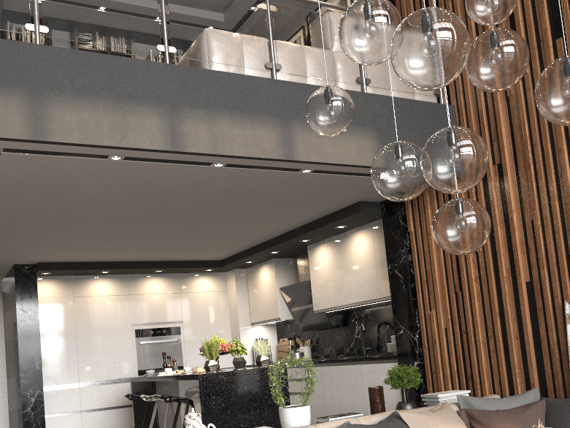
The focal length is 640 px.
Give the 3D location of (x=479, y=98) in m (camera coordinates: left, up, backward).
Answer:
(-1.60, 0.94, -5.42)

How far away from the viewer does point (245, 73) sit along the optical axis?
4.83 meters

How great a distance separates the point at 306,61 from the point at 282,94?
0.45m

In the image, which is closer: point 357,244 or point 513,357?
point 513,357

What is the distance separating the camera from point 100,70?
414 centimetres

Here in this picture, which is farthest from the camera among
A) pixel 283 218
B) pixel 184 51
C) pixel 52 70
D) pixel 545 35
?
pixel 283 218

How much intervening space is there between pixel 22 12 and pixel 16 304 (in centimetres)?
454

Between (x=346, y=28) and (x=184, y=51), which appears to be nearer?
(x=346, y=28)

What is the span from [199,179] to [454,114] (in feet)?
7.54

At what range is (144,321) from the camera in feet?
28.4

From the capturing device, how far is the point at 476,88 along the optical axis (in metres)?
5.45

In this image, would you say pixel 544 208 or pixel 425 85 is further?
pixel 544 208

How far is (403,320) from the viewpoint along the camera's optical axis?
19.5ft

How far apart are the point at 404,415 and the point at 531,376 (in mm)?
1421

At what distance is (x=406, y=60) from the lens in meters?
1.94

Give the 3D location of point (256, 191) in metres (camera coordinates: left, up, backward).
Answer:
(0.24, 0.18, -5.48)

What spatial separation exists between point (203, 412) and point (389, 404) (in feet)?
6.06

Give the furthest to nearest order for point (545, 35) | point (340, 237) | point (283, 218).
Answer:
point (340, 237) > point (283, 218) > point (545, 35)

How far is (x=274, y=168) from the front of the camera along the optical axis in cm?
489

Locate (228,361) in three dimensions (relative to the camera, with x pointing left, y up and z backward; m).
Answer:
(0.82, -2.15, -9.14)

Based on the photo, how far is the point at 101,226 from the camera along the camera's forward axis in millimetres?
6199

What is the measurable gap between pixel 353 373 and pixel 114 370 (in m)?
3.46

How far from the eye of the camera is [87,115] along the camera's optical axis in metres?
4.02
